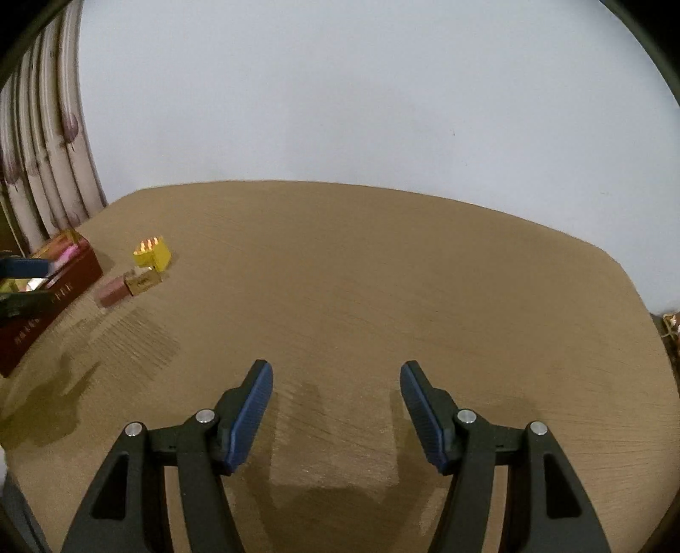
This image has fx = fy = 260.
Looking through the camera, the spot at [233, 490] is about 10 centimetres away.
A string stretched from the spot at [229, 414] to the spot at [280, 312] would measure 12 centimetres.
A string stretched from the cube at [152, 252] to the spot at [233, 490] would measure 25 centimetres.
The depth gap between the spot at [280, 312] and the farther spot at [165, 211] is 19 centimetres.
